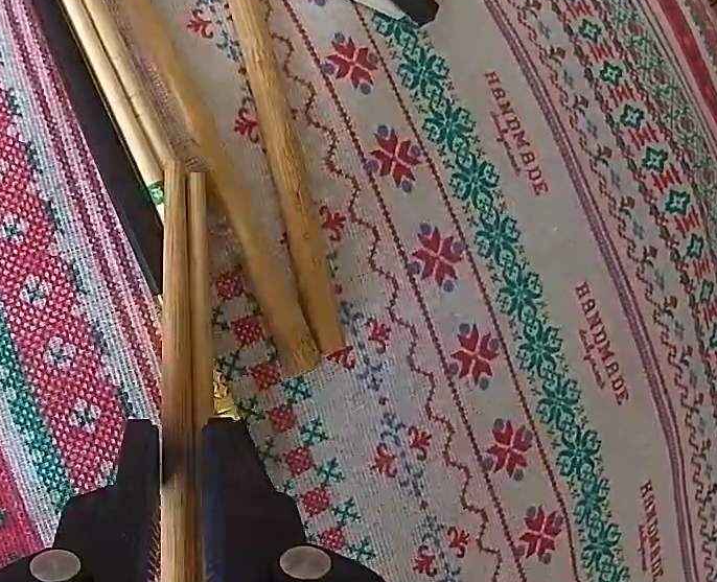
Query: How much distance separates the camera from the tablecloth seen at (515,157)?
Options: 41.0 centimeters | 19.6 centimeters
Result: 19.6 centimeters
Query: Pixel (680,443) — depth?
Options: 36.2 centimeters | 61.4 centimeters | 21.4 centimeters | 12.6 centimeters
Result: 21.4 centimeters
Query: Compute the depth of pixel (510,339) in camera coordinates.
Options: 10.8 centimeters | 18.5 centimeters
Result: 18.5 centimeters
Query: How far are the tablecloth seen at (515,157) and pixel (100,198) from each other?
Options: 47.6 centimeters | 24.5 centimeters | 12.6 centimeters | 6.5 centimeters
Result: 12.6 centimeters
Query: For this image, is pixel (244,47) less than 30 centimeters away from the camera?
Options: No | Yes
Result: Yes
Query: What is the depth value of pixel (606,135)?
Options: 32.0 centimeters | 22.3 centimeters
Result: 22.3 centimeters
